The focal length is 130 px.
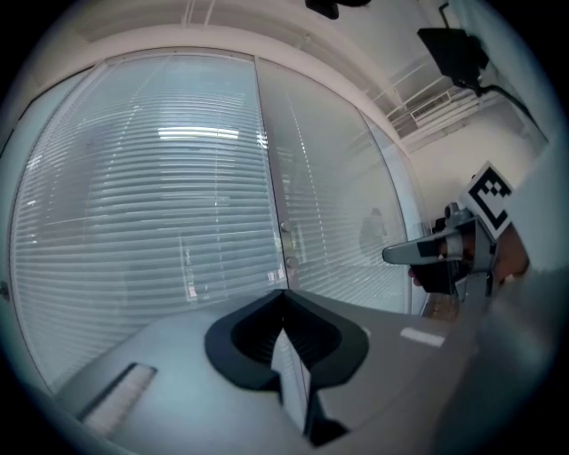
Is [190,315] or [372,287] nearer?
[190,315]

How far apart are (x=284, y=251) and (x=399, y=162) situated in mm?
1688

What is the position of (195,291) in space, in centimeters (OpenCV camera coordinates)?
(-17.1, 12.3, 21.5)

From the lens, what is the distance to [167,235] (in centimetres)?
21.1

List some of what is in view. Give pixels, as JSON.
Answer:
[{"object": "blinds", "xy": [133, 204]}]

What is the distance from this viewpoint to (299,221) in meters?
0.361

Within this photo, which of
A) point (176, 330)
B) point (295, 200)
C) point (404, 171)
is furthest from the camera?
point (404, 171)

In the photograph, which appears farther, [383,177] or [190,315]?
[383,177]

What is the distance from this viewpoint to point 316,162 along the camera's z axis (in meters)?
0.444

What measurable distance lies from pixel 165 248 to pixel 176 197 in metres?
0.105

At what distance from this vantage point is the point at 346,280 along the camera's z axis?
0.404 metres

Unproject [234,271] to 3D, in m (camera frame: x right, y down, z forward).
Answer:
(-0.104, 0.093, 0.262)

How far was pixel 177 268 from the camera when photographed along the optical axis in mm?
209

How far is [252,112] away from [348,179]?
0.450 meters

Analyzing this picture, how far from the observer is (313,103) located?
0.545 m

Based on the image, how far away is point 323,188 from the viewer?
42.9 cm

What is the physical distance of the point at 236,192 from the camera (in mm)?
299

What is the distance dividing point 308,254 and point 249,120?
17.87 inches
